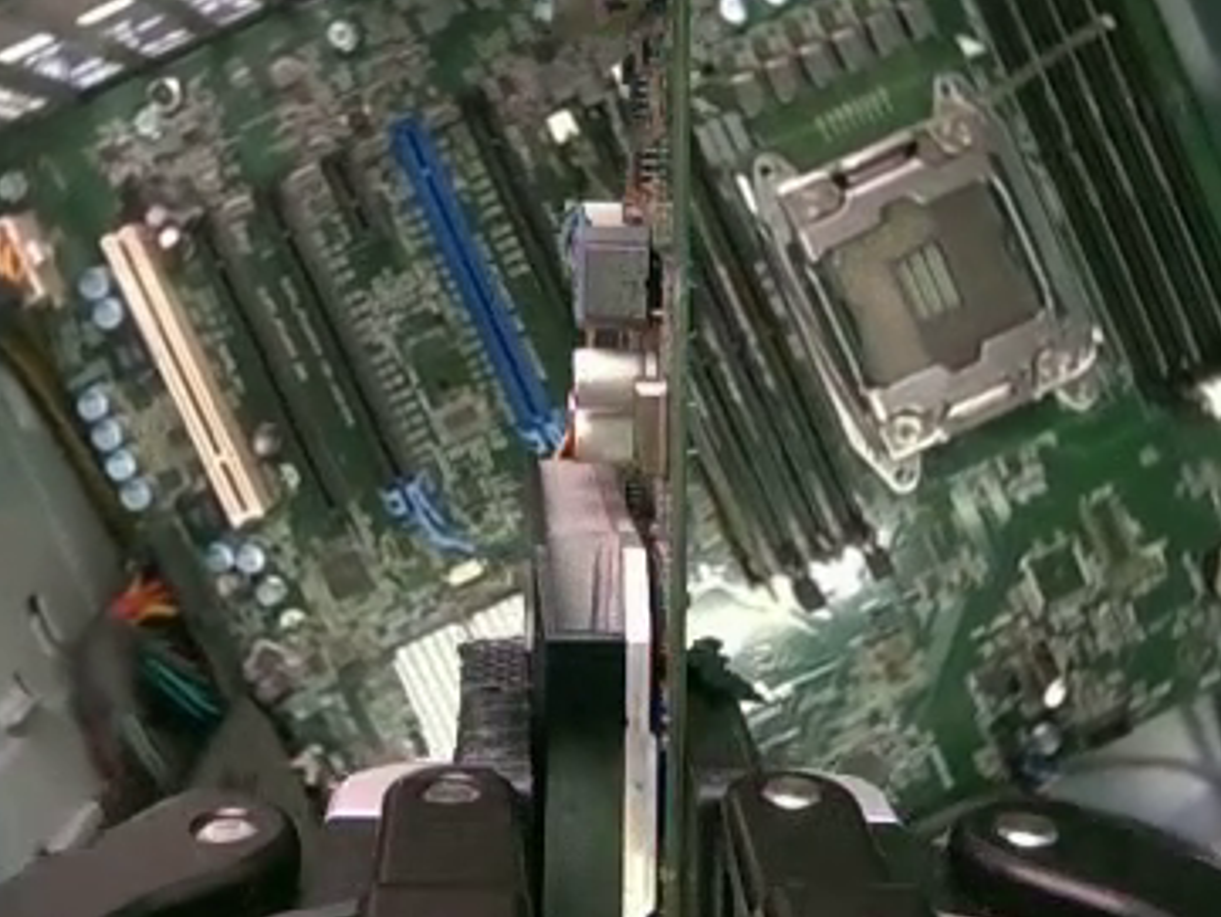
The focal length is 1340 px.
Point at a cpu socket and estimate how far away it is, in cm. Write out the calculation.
Pixel: (925, 275)
Opposite edges: (865, 149), (990, 419)
Span in pixels = √((990 − 865)² + (419 − 149)²) = 298 px
Physical span ≈ 8.3 cm
Distance from the camera = focal length × physical span / span in pixels = 1340 × 8.3 / 298 = 37.3 cm
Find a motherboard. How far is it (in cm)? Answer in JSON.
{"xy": [1023, 488], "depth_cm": 37.5}
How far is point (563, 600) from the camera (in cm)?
13.1
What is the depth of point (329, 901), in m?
0.10
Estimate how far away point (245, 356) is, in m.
0.37
